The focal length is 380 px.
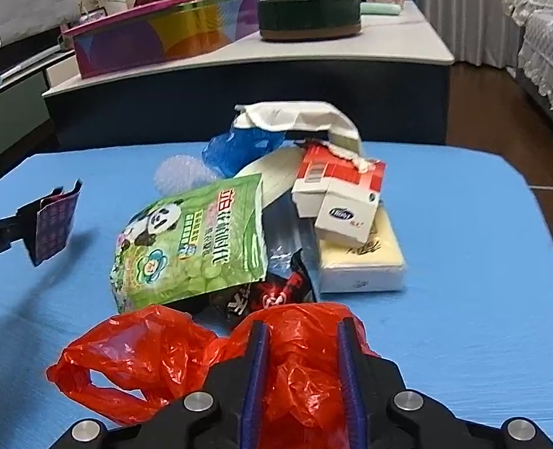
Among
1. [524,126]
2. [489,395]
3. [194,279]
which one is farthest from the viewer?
[524,126]

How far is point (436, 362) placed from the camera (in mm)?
185

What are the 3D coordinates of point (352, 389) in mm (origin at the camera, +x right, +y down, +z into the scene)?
(18, 40, 82)

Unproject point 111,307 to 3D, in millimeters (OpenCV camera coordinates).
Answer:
(-122, 60, 252)

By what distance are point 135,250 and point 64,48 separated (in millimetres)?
1752

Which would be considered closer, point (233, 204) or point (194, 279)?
point (194, 279)

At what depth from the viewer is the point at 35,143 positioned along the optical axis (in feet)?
4.61

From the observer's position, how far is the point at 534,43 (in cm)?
111.3

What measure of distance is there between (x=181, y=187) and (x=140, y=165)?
0.17 m

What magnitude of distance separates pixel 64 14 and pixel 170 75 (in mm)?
1592

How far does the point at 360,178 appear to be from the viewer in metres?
0.24

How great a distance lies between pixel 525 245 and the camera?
24.5 centimetres

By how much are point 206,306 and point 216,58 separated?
1.019ft

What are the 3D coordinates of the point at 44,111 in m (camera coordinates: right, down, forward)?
(-1.011, -0.497, 1.347)

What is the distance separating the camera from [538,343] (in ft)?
0.58

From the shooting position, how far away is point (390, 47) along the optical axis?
38.5 centimetres

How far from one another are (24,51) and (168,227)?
1.68 meters

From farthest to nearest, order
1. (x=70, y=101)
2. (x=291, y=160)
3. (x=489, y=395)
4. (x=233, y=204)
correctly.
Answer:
(x=70, y=101) → (x=291, y=160) → (x=233, y=204) → (x=489, y=395)

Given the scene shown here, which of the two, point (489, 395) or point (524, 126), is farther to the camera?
point (524, 126)

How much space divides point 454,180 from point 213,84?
29.0 centimetres

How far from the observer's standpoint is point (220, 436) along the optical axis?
0.07 m

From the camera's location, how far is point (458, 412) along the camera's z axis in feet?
0.52

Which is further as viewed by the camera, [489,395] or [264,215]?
[264,215]
